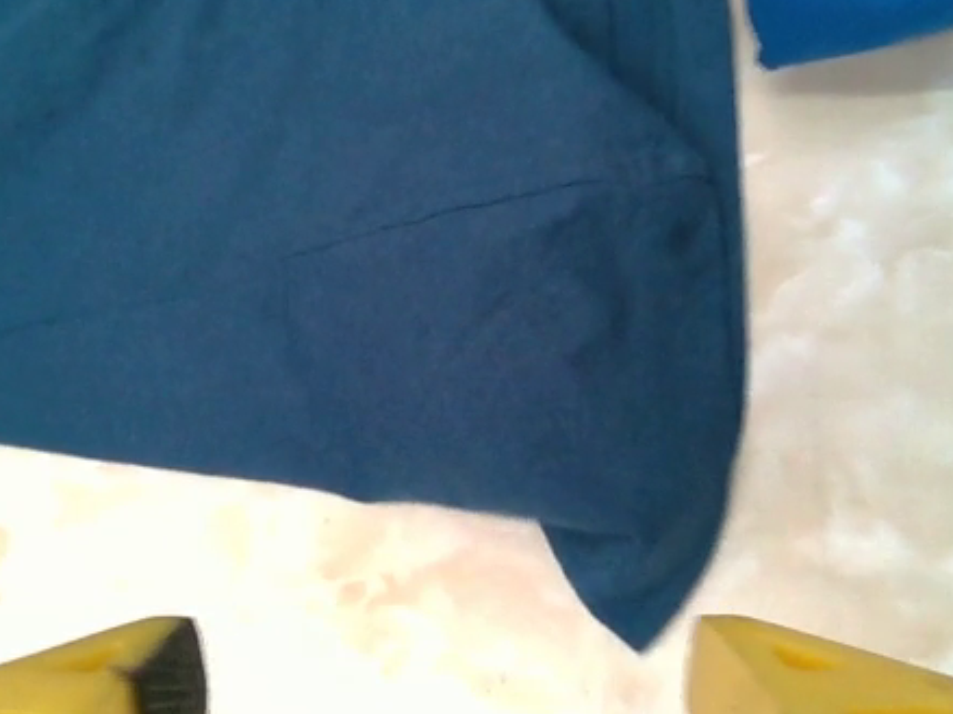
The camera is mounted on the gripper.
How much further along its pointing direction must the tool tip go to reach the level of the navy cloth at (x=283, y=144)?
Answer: 23.4 cm
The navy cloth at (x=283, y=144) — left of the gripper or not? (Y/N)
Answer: Y
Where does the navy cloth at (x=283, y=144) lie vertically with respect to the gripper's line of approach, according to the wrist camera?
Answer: 0.2 cm up
